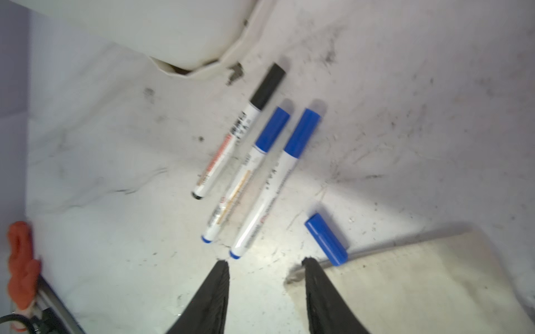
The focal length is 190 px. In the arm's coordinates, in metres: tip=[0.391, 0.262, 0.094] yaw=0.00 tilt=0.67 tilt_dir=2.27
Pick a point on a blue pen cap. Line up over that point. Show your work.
Blue pen cap: at (275, 124)
Going straight down, the gripper lands at: (299, 229)
Offset right in the picture ≈ -0.013 m
Offset up in the picture ≈ 0.080 m
Picture right, in the arm's axes = (cos(yaw), sin(yaw)) = (cos(0.00), sin(0.00)) = (1.000, 0.000)
Picture up, in the arm's axes = (-sin(yaw), cos(yaw)) = (0.000, 1.000)
Move = offset right × picture right + offset up × picture up = -0.013 × (1.000, 0.000) + 0.080 × (0.000, 1.000) = (-0.013, 0.080) m
Target = tip + move = (0.391, 0.262) + (-0.013, 0.080) = (0.378, 0.342) m
Distance to move = √((-0.013)² + 0.080²) = 0.081 m
Lined up to begin with (within 0.02 m)? 0.081 ≥ 0.02, so no
